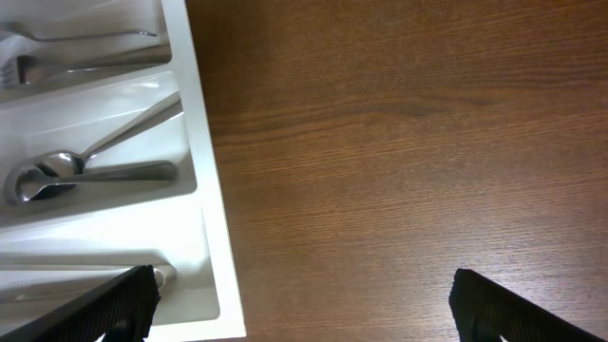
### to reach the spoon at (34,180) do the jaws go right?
no

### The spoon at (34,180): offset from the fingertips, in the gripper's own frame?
left 0.266 metres; down 0.065 metres; forward 0.197 metres

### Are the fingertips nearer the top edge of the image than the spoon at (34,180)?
no

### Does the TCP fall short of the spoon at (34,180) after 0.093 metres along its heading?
yes

